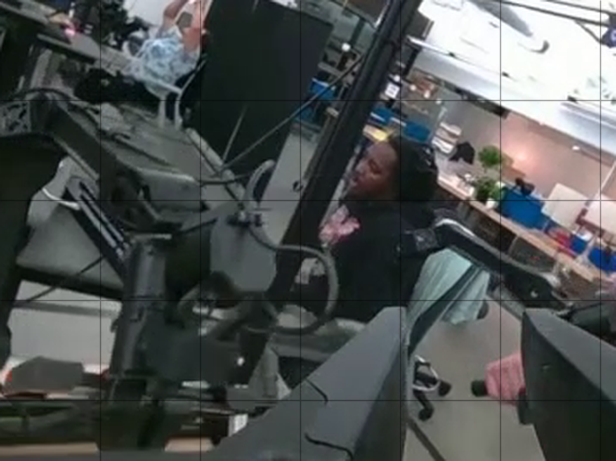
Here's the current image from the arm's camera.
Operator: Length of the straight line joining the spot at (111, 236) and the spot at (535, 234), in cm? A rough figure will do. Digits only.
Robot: 316
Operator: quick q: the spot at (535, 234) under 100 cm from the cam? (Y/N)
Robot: N.
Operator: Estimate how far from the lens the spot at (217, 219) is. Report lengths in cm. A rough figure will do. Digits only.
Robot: 49
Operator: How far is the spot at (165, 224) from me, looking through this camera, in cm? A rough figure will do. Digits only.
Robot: 49
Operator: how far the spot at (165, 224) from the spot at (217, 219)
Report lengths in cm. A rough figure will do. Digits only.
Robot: 4
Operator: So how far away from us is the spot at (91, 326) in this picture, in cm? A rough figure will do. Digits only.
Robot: 111
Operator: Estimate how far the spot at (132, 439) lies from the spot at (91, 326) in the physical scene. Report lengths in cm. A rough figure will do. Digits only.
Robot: 70
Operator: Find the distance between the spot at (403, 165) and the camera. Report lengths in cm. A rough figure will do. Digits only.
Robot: 178
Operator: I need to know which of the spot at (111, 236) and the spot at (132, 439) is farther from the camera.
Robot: spot at (111, 236)
